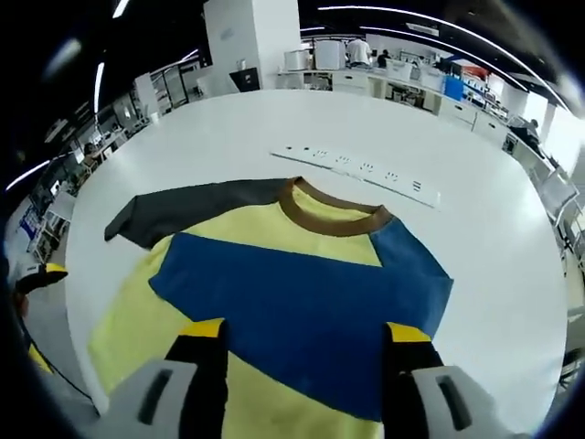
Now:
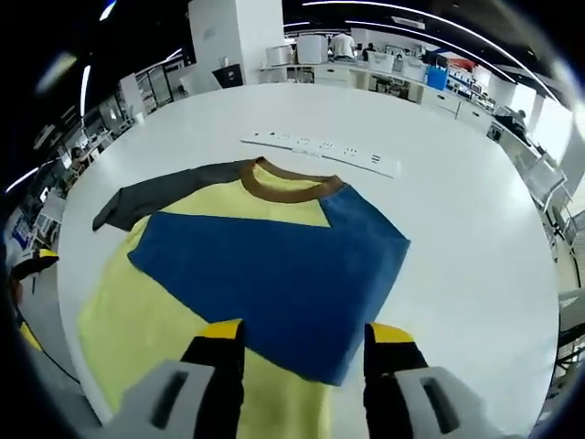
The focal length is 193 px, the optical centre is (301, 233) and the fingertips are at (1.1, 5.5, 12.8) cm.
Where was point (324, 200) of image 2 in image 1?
[373, 235]
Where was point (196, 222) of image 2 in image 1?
[231, 251]
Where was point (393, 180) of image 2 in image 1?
[435, 211]
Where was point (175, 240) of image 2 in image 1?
[205, 270]
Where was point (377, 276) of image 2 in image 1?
[426, 320]
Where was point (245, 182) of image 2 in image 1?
[284, 206]
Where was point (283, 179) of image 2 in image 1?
[327, 206]
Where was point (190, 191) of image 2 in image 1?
[220, 211]
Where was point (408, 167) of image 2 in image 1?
[446, 196]
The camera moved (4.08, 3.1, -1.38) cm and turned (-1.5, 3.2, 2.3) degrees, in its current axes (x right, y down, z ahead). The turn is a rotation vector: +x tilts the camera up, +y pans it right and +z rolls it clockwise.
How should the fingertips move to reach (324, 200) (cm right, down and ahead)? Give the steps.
Same point in image 1: (373, 235)
Lens distortion: too large to triangulate
Estimated depth: about 21.6 cm
Right of the camera = (x - centre x) * depth / focal length = (324 - 301) * 21.6 / 193 = 2.6 cm
Down from the camera = (y - centre y) * depth / focal length = (200 - 233) * 21.6 / 193 = -3.7 cm
Offset = (right, down, depth) - fingertips = (2.6, -3.7, 21.6) - (1.1, 5.5, 12.8) = (1.5, -9.2, 8.8) cm
Between the fingers? no
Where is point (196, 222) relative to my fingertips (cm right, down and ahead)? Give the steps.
Same point in image 1: (231, 251)
Lens distortion: too large to triangulate
Estimated depth: about 20.8 cm
Right of the camera: about -12.7 cm
Down from the camera: about -1.3 cm
Offset = (right, down, depth) - fingertips = (-12.7, -1.3, 20.8) - (1.1, 5.5, 12.8) = (-13.8, -6.8, 8.0) cm
Between the fingers? no
